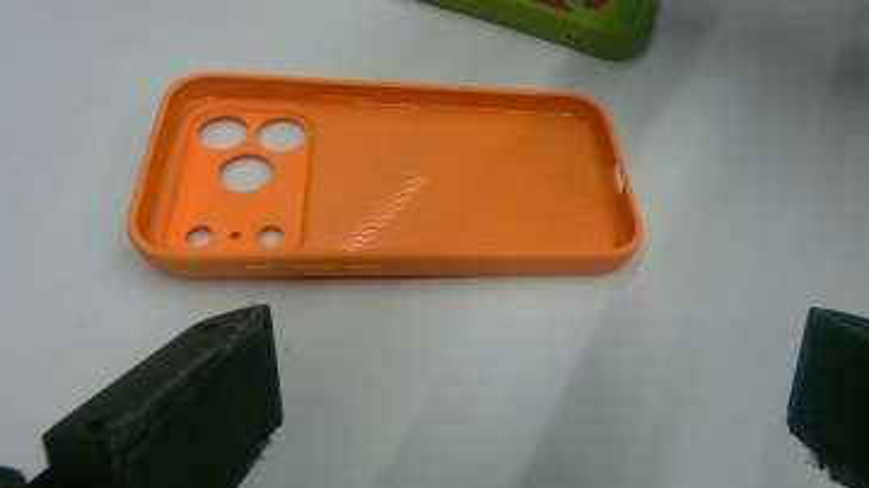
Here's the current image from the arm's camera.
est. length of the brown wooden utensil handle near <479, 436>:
not in frame
orange phone case position in the image:
<387, 175>
